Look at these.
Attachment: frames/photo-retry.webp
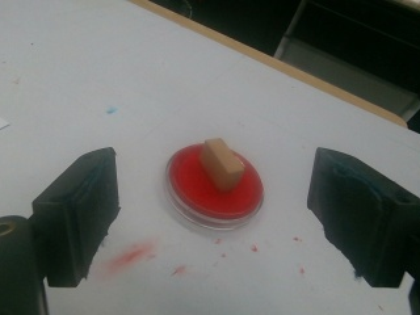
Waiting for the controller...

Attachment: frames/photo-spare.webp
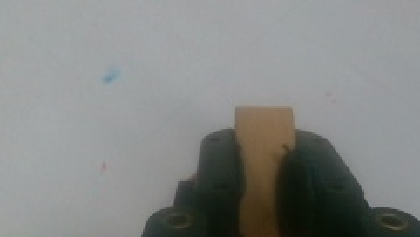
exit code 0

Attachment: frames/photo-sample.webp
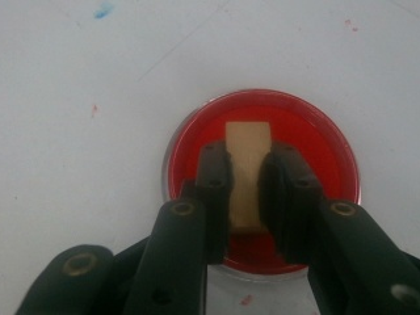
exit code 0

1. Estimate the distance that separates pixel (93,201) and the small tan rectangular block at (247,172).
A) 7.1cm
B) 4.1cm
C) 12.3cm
A
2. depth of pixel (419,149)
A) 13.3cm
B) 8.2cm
A
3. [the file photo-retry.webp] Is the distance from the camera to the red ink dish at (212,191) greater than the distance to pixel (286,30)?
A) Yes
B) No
B
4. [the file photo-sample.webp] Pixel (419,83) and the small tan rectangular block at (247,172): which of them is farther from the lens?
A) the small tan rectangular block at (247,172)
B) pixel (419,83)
B
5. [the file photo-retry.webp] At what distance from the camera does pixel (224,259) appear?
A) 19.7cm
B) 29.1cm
A
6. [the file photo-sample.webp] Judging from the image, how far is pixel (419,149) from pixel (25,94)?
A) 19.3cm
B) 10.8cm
A
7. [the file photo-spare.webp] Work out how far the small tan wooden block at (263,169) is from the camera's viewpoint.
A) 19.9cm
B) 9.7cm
B
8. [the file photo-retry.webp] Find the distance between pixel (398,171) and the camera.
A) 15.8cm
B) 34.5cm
B
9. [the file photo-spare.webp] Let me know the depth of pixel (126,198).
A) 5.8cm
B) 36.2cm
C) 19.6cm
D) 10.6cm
C
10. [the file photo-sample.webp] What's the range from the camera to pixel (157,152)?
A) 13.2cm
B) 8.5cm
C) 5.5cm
A
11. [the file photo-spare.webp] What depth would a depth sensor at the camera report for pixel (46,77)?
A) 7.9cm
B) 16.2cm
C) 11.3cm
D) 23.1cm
D
